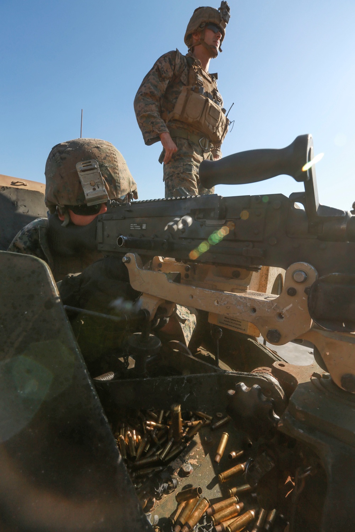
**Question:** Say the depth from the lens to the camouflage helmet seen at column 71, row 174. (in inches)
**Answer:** 34.3 in

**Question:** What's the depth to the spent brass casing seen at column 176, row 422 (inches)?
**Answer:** 19.5 in

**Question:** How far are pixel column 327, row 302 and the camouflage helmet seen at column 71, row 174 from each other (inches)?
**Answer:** 27.8 in

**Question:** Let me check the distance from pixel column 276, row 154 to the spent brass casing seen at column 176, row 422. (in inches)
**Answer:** 15.2 in

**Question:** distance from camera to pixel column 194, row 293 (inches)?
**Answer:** 19.4 in

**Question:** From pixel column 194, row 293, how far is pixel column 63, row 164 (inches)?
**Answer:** 22.8 in

